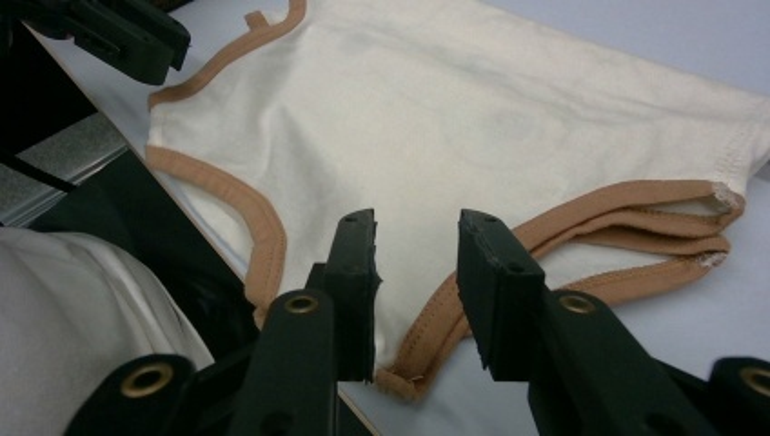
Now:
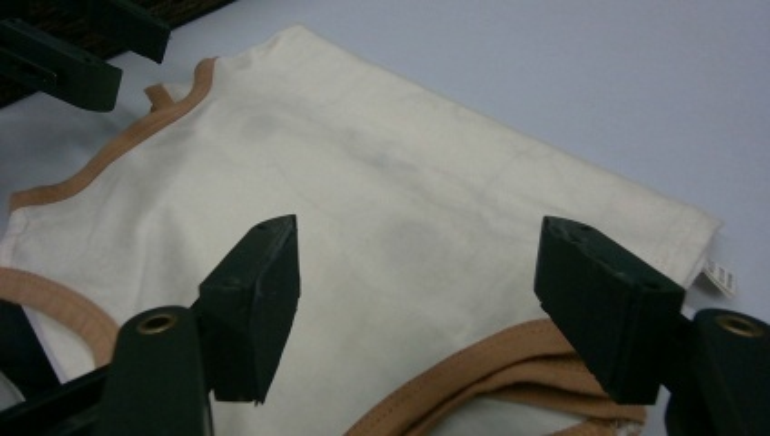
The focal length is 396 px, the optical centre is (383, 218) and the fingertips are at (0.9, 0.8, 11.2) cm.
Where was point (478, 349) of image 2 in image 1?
[575, 203]
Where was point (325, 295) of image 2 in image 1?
[432, 169]
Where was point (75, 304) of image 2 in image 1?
[218, 176]
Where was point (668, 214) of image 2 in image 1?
[751, 102]
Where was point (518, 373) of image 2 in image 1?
[613, 218]
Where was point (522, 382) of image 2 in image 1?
[617, 225]
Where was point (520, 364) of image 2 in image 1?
[615, 212]
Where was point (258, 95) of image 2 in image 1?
[350, 19]
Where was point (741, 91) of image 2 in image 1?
out of view
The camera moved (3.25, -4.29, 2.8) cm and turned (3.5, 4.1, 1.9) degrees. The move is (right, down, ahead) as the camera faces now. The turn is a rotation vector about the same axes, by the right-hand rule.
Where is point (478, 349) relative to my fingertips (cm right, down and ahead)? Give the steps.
In image 1: (575, 203)
Lens distortion: small
With the camera's turn undone = (575, 203) rotated by (-3.5, -4.1, -1.9) degrees = (541, 222)
Shift in y = 222 - 349 = -127 px
Pixels from centre = 222 - 218 = 4 px
Depth = (focal length * move down - pixels from centre * move ahead) / shift = (396 * (-4.29) - 4 * 2.8) / (-127) = (-1698.84 - 11.2) / (-127) = -1710.04 / (-127) = 13.5 cm
Right of the camera = (x - centre x) * depth / focal length = (478 - 383) * 13.5 / 396 = 3.2 cm
Down from the camera = (y - centre y) * depth / focal length = (349 - 218) * 13.5 / 396 = 4.5 cm
From the fingertips = (right, down, depth) - fingertips = (3.2, 4.5, 13.5) - (0.9, 0.8, 11.2) = (2.3, 3.7, 2.3) cm
Between the fingers? no
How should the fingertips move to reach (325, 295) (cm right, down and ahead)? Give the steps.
In image 1: (432, 169)
Lens distortion: small
With the camera's turn undone = (432, 169) rotated by (-3.5, -4.1, -1.9) degrees = (402, 193)
Shift in y = 193 - 295 = -102 px
Pixels from centre = 193 - 218 = -25 px
Depth = (focal length * move down - pixels from centre * move ahead) / shift = (396 * (-4.29) - (-25) * 2.8) / (-102) = (-1698.84 - (-70)) / (-102) = -1628.84 / (-102) = 16.0 cm
Right of the camera = (x - centre x) * depth / focal length = (325 - 383) * 16.0 / 396 = -2.3 cm
Down from the camera = (y - centre y) * depth / focal length = (295 - 218) * 16.0 / 396 = 3.1 cm
From the fingertips = (right, down, depth) - fingertips = (-2.3, 3.1, 16.0) - (0.9, 0.8, 11.2) = (-3.2, 2.3, 4.8) cm
Between the fingers? no
